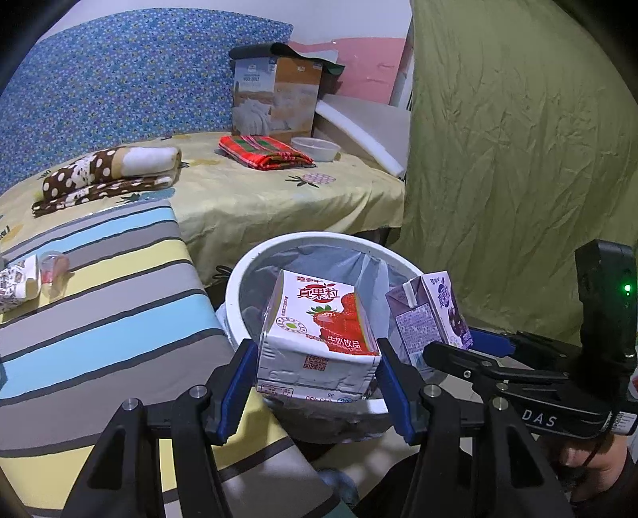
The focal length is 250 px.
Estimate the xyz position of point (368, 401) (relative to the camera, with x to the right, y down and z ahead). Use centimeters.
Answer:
(3.7, 8.7, 15.6)

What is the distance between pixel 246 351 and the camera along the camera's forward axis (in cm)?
10.2

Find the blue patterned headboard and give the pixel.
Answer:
(119, 87)

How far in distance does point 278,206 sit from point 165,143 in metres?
0.866

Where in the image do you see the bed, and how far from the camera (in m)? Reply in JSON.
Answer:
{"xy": [279, 207], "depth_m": 0.594}

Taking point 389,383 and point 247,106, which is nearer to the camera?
point 389,383

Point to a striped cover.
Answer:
(99, 310)

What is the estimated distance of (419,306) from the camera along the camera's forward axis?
6.43 inches

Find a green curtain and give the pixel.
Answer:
(518, 159)

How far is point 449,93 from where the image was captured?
2.133 feet

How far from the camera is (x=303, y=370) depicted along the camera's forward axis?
97 mm

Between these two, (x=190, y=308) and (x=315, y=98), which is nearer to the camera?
(x=190, y=308)

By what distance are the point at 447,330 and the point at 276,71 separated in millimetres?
1176

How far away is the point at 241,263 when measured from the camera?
0.245m

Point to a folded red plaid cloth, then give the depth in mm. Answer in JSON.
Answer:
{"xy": [265, 151], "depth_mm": 772}

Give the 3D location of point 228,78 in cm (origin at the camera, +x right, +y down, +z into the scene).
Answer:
(-50.2, -114.9, 98.6)

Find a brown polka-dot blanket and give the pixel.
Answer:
(107, 173)

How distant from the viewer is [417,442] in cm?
6.0

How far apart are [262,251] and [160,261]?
0.388 ft

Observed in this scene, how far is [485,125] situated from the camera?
623 millimetres

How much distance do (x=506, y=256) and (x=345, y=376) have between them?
104.2 cm

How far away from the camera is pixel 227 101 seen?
109.1cm

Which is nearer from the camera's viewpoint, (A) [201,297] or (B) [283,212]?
(A) [201,297]
